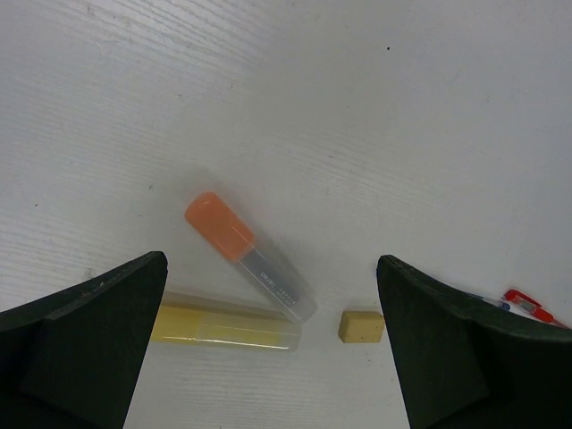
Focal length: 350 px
- Which way should the gripper move sideways to bump into the yellow marker at (180, 325), right or left, from the camera's view?
- Left
- If this photo were printed on thin paper and viewed from the printed side, on which side would the yellow marker at (180, 325) be: left or right?
- Left
- If this picture were rotated 90 degrees counterclockwise, which of the orange marker at (207, 214) or the yellow marker at (180, 325) would be further left?
- The orange marker
